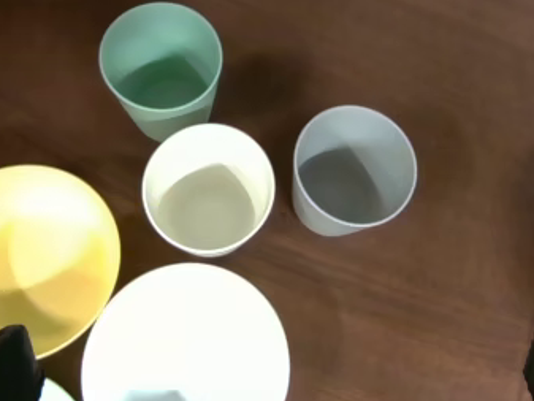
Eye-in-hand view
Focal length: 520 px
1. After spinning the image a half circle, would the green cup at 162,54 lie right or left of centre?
right
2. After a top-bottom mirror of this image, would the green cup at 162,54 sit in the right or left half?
left
